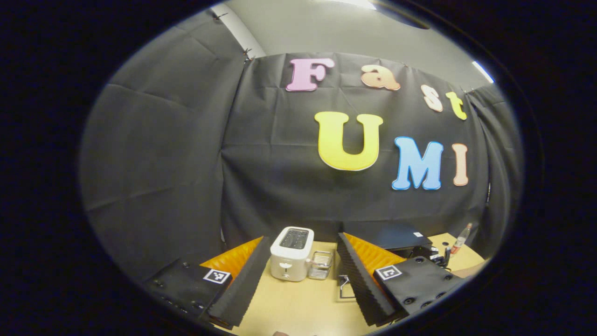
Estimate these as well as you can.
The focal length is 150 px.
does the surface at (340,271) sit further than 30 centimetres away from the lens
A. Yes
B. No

A

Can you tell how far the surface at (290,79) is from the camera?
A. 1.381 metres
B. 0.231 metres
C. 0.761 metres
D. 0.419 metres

C

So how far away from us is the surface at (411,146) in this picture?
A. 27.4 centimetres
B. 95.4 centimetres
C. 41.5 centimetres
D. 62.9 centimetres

D

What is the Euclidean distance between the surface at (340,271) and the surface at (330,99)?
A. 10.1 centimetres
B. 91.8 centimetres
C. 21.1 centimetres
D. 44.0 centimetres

B

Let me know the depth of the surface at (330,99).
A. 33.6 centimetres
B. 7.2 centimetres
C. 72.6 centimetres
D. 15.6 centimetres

C

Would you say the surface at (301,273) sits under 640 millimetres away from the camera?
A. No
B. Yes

B

